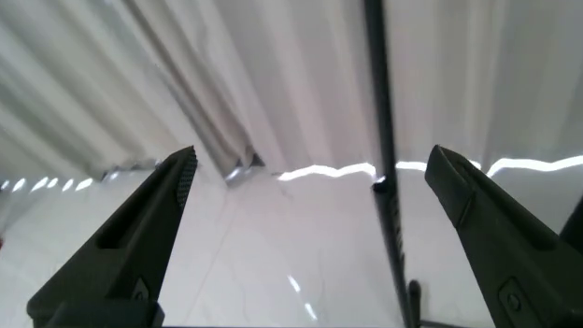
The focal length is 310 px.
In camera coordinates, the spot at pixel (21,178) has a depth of 245 centimetres.
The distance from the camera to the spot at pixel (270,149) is 153 centimetres.
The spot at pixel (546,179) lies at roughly 117 centimetres from the camera.
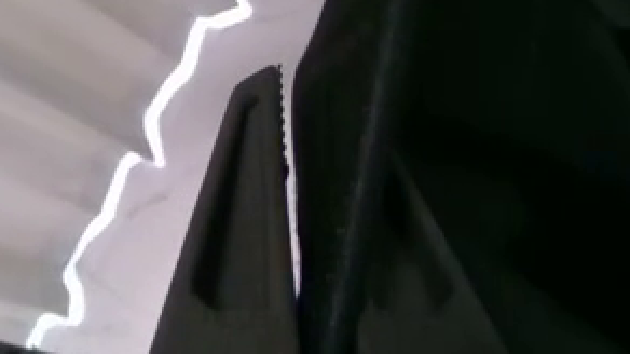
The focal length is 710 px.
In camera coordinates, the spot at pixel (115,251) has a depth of 162 centimetres.
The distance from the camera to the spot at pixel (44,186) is 154 centimetres.
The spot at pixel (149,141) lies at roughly 168 centimetres from the camera.
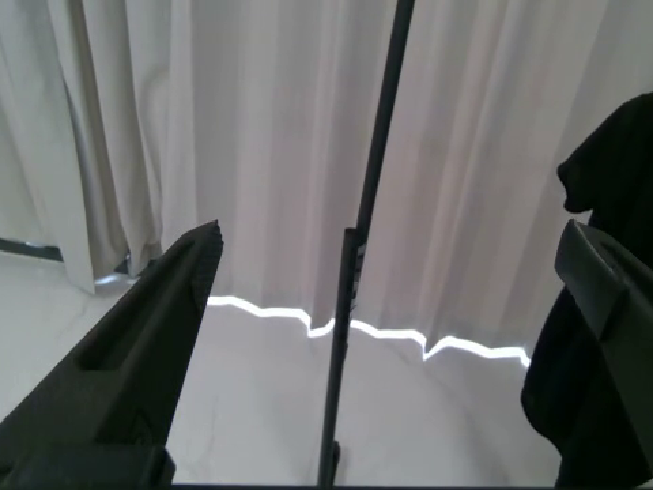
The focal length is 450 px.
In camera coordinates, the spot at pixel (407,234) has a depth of 149 centimetres.
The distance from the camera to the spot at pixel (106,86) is 139 centimetres.
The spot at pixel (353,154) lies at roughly 139 centimetres from the camera.
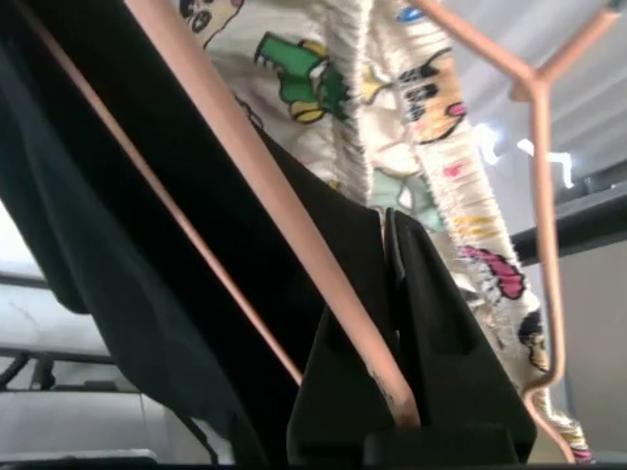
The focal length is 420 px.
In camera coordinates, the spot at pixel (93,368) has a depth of 96 centimetres.
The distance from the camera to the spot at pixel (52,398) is 92 centimetres.
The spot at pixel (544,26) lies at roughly 101 centimetres from the camera.
